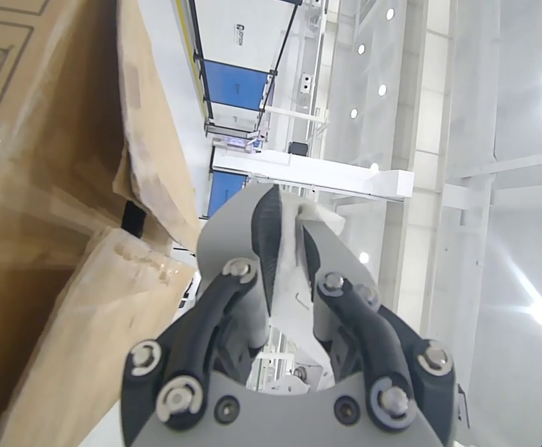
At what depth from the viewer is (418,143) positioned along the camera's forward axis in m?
7.148

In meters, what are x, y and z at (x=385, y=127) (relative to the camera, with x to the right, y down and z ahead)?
(3.337, -2.810, 7.987)

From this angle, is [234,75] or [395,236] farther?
[395,236]

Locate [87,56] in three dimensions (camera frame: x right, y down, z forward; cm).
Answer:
(-7.2, -6.5, 10.9)

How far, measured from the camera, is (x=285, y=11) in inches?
103.85

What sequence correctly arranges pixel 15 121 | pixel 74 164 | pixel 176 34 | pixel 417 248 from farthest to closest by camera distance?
pixel 417 248
pixel 176 34
pixel 74 164
pixel 15 121

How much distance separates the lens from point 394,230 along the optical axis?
292.96 inches

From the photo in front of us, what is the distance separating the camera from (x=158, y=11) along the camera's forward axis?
2.249 m

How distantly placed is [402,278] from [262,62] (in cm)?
563.4

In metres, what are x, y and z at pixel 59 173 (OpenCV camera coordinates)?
(-0.081, -0.019, 0.111)

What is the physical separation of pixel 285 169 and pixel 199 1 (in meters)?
4.935

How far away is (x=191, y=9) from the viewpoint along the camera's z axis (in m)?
2.877

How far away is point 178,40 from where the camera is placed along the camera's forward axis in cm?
292.9

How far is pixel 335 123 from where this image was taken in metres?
8.542

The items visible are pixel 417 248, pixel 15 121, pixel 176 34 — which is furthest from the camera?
pixel 417 248

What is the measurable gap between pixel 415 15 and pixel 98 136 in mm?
10469

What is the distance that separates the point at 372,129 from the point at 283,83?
2945 mm

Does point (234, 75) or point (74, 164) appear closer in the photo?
point (74, 164)

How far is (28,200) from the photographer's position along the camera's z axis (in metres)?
0.098

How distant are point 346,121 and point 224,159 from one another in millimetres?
4015

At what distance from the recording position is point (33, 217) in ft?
0.334

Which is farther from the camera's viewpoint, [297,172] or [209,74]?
[297,172]

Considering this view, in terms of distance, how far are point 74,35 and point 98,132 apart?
4.1 cm
